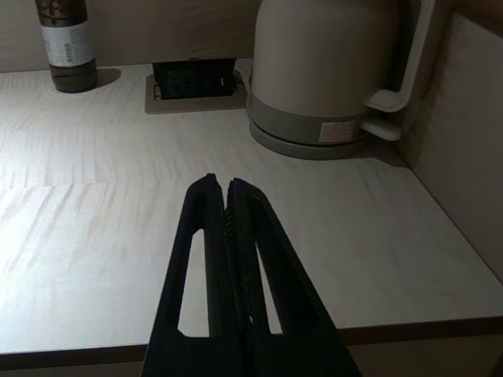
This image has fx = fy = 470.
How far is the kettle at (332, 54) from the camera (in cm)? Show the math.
True size ≈ 16.8 cm
Edges: (255, 46), (430, 65)
Size in pixels = √((430 - 255)² + (65 - 46)²) = 176 px
Depth = focal length × true size / size in pixels = 470 × 16.8 / 176 = 44.9 cm
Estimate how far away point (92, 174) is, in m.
0.49
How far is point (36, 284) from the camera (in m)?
0.37
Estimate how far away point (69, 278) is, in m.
0.38
